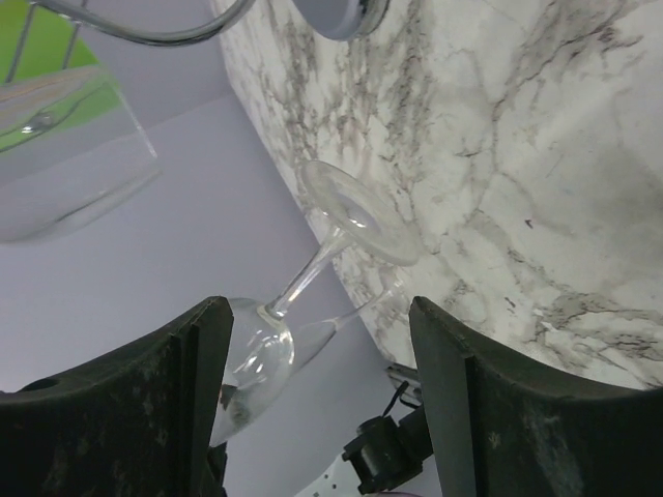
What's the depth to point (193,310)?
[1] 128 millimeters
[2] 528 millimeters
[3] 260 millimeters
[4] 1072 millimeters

1

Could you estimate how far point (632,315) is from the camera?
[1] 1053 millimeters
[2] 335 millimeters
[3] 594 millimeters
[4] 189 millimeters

4

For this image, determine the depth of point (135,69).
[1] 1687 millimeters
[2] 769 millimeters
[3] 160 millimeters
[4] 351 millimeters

2

